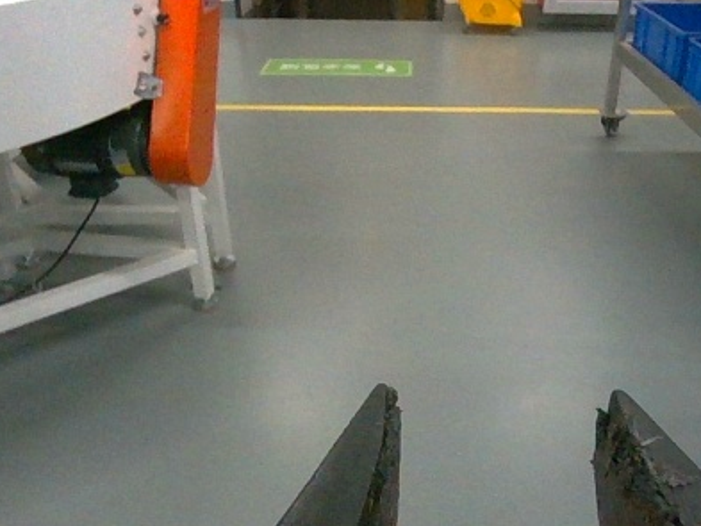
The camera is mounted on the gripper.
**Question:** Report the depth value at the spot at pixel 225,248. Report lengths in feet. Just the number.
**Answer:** 6.7

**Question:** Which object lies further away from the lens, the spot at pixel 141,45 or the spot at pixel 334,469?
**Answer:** spot at pixel 141,45

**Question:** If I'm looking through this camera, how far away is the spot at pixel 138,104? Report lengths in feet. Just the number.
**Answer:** 5.1

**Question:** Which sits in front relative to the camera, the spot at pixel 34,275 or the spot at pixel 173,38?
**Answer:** spot at pixel 173,38

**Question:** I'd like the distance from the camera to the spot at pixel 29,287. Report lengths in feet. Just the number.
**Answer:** 6.1

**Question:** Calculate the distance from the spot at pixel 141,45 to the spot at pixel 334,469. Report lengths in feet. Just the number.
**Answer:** 5.0

